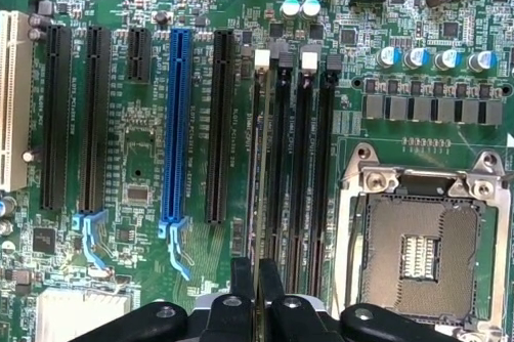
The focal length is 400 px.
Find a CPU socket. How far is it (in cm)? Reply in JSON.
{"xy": [422, 252], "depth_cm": 18.6}
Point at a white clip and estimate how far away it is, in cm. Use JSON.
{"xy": [262, 57], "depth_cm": 17.5}
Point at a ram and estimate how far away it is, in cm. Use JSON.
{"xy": [256, 165], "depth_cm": 19.3}
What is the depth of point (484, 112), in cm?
17.9
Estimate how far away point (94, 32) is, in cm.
19.2
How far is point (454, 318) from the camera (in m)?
0.184
